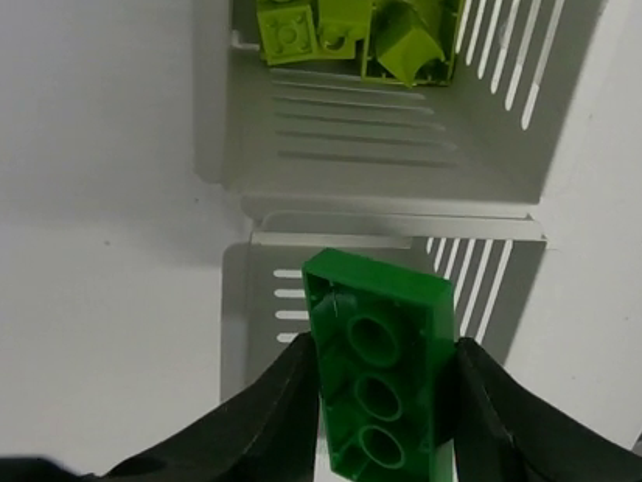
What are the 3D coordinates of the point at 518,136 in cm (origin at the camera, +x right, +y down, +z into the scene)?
(5.2, -2.8, 15.6)

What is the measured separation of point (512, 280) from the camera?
17.1 cm

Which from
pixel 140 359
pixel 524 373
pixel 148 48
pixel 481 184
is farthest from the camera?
pixel 524 373

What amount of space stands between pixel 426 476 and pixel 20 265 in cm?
19.5

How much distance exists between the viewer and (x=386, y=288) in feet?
0.40

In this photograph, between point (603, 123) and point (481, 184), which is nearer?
point (481, 184)

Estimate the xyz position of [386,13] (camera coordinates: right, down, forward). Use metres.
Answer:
(0.022, -0.074, 0.200)

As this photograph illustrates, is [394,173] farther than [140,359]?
No

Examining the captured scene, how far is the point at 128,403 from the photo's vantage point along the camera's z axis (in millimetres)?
312

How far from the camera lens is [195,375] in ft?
1.00

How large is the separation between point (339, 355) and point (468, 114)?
0.09 meters

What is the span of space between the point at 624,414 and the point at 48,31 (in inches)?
14.32

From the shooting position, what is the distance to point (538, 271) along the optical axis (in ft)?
0.51

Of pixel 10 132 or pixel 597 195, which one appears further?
pixel 597 195

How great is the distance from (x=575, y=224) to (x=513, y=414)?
0.21 m

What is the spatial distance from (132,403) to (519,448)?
0.27 metres

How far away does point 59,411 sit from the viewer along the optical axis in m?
0.31

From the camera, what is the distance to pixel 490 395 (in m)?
0.10

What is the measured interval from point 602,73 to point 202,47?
83 mm

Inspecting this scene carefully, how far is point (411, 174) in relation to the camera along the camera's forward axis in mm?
152

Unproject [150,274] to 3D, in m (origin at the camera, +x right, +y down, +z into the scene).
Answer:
(-0.072, 0.014, 0.271)

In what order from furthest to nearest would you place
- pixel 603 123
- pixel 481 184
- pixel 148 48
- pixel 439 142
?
1. pixel 603 123
2. pixel 148 48
3. pixel 439 142
4. pixel 481 184

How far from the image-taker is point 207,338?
294mm
